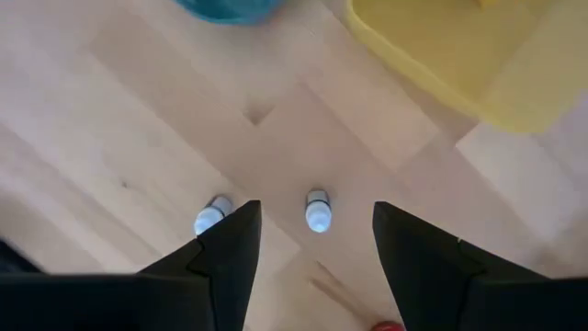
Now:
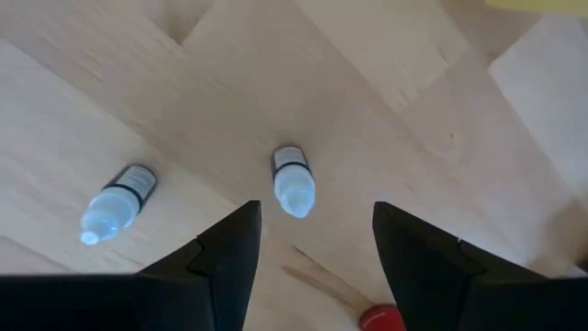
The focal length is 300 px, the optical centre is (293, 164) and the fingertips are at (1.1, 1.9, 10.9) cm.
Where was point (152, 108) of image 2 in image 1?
[234, 161]
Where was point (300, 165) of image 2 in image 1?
[323, 202]
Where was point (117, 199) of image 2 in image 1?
[212, 214]
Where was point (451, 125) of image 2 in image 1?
[432, 181]
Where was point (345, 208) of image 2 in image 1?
[356, 236]
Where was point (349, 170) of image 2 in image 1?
[359, 208]
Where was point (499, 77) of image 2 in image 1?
[465, 151]
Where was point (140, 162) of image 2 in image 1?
[224, 194]
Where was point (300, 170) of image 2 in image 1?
[323, 204]
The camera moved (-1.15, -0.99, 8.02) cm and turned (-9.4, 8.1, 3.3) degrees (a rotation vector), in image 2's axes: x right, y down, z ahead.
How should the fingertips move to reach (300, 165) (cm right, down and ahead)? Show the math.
Same point in image 1: (323, 202)
Lens distortion: small
With the camera's turn undone = (323, 202) rotated by (9.4, -8.1, -3.3) degrees = (281, 152)
Parallax in x = 281 - 300 = -19 px
Pixels from centre = 281 - 293 = -12 px
Depth = (focal length · move right - pixels from centre · move ahead) / parallax = (300 · (-1.15) - (-12) · 8.02) / (-19) = (-345 - (-96.24)) / (-19) = -248.76 / (-19) = 13.1 cm
Right of the camera = (x - centre x) · depth / focal length = (300 - 293) · 13.1 / 300 = 0.3 cm
Down from the camera = (y - centre y) · depth / focal length = (165 - 164) · 13.1 / 300 = 0.0 cm
From the fingertips = (right, down, depth) - fingertips = (0.3, 0.0, 13.1) - (1.1, 1.9, 10.9) = (-0.8, -1.9, 2.2) cm
Is that point where the fingertips would close? no
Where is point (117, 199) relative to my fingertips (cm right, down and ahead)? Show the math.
Same point in image 1: (212, 214)
Lens distortion: small
With the camera's turn undone = (212, 214) rotated by (9.4, -8.1, -3.3) degrees = (168, 171)
Parallax in x = 168 - 117 = 51 px
Pixels from centre = 168 - 293 = -125 px
Depth = (focal length · move right - pixels from centre · move ahead) / parallax = (300 · (-1.15) - (-125) · 8.02) / 51 = (-345 - (-1002.5)) / 51 = 657.5 / 51 = 12.9 cm
Right of the camera = (x - centre x) · depth / focal length = (117 - 293) · 12.9 / 300 = -7.6 cm
Down from the camera = (y - centre y) · depth / focal length = (199 - 164) · 12.9 / 300 = 1.5 cm
From the fingertips = (right, down, depth) - fingertips = (-7.6, 1.5, 12.9) - (1.1, 1.9, 10.9) = (-8.7, -0.4, 2.0) cm
Is that point where the fingertips would close? no
